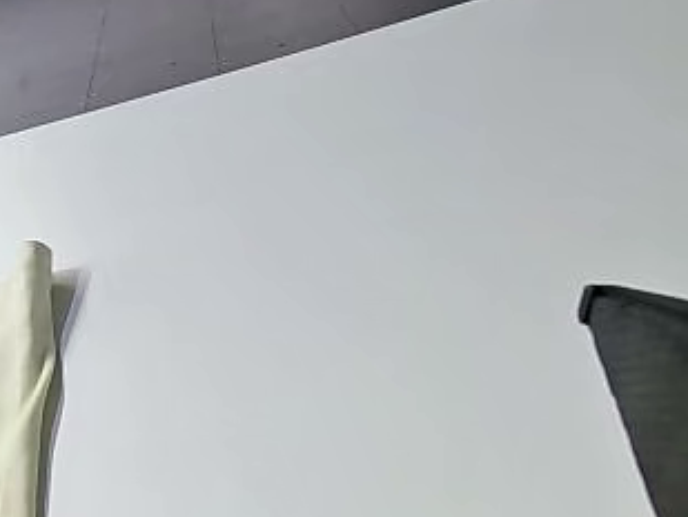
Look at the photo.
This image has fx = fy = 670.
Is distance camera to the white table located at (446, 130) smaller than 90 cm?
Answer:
Yes.
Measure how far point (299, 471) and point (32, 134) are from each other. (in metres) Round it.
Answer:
0.37 m.
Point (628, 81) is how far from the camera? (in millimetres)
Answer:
404 mm.
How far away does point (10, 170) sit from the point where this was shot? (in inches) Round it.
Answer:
18 in.
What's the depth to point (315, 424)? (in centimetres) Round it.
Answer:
25 cm.
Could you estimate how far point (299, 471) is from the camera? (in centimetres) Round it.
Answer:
24 cm.
